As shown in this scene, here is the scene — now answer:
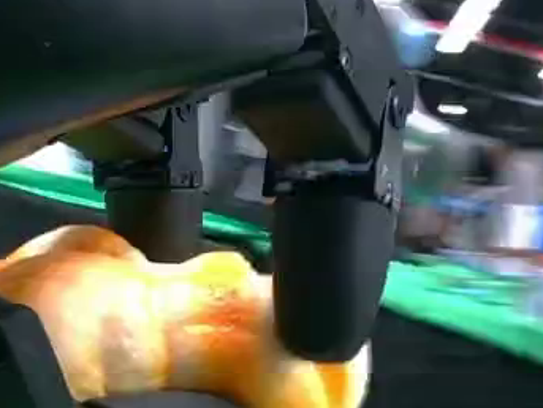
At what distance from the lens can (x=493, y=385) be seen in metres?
0.82

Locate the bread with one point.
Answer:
(170, 334)

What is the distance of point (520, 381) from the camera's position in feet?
2.67

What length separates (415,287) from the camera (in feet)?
2.96

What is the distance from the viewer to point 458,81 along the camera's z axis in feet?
15.76

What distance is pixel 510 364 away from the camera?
0.82m

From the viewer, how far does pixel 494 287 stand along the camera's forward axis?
43.15 inches

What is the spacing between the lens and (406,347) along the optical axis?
32.94 inches

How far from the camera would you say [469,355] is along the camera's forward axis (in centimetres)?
82.6
